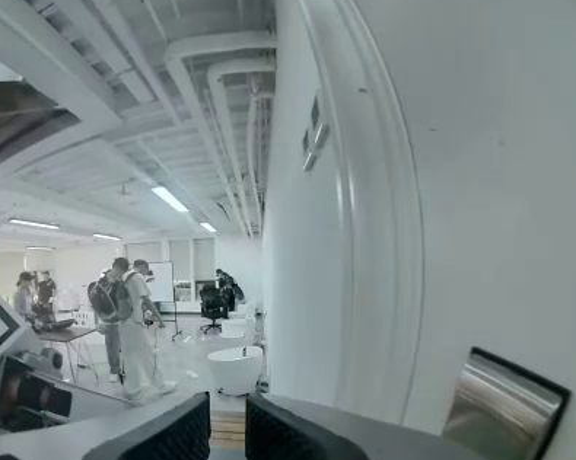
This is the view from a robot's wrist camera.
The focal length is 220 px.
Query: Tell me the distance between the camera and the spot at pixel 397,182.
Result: 0.21 m
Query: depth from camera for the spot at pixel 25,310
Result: 1.39 m
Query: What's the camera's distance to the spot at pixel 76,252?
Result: 2.90 m
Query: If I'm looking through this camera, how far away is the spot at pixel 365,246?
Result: 0.25 m
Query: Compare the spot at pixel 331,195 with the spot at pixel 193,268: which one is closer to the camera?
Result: the spot at pixel 331,195
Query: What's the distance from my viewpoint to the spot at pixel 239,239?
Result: 4.58 m
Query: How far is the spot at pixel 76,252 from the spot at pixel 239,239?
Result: 3.31 m
